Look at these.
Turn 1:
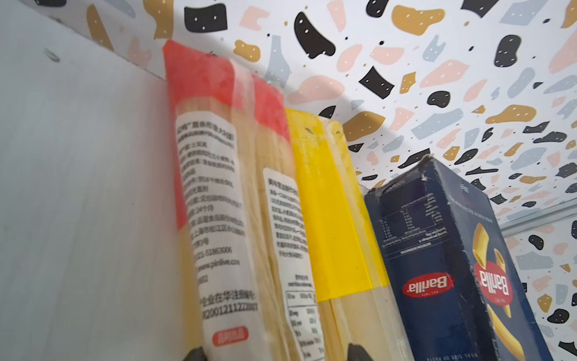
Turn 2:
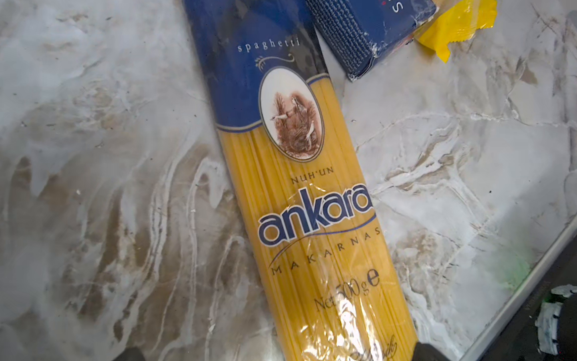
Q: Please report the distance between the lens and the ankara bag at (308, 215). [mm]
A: approx. 154 mm
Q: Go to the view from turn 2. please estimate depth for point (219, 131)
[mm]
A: approx. 168 mm
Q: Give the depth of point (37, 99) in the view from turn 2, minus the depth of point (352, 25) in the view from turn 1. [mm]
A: -149 mm
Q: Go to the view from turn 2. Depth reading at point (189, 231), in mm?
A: approx. 158 mm
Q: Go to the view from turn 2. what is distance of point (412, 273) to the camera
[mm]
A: approx. 194 mm
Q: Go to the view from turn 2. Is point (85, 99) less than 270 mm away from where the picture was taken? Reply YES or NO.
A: YES
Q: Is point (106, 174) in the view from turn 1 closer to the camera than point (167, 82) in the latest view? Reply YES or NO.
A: YES
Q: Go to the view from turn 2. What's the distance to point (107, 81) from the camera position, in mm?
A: approx. 167 mm
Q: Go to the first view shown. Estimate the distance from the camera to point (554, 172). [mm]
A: approx. 561 mm
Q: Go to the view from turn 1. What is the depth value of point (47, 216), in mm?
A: approx. 109 mm
